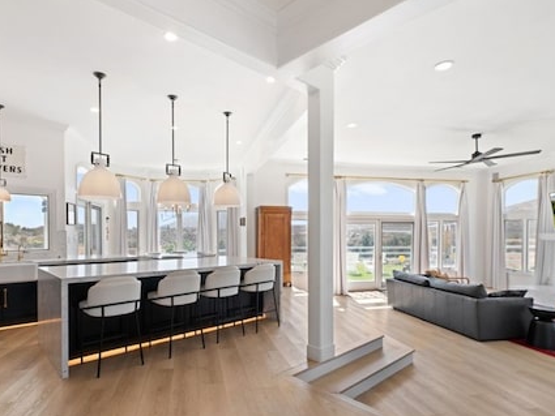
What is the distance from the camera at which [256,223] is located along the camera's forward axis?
8178mm

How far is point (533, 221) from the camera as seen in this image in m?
8.67

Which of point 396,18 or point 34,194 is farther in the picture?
point 34,194

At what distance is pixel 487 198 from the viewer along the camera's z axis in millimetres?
9766

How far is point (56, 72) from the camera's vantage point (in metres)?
3.59

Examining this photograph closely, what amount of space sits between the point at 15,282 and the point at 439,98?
20.3 ft

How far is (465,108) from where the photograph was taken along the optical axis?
5.08m

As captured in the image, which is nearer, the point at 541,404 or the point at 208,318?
the point at 541,404

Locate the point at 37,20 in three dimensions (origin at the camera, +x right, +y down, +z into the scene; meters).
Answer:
(-1.94, -1.51, 2.72)

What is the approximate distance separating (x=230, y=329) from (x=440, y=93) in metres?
4.05

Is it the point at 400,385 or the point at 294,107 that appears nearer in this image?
the point at 400,385

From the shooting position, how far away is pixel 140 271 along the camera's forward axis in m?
3.45

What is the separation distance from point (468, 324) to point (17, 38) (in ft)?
21.1

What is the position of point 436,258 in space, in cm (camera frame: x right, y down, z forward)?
(442, 146, 966)

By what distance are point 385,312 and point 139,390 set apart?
16.5 ft

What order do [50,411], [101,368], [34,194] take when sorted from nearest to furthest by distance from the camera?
[50,411], [101,368], [34,194]

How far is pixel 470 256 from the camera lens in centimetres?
968

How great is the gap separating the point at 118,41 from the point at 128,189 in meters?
5.69

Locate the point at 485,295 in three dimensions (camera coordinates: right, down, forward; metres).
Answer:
(3.11, 1.34, 5.21)

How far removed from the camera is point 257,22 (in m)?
2.98

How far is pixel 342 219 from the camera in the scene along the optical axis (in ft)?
28.3

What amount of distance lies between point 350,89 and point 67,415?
430 cm

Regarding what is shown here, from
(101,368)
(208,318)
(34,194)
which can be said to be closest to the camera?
(101,368)
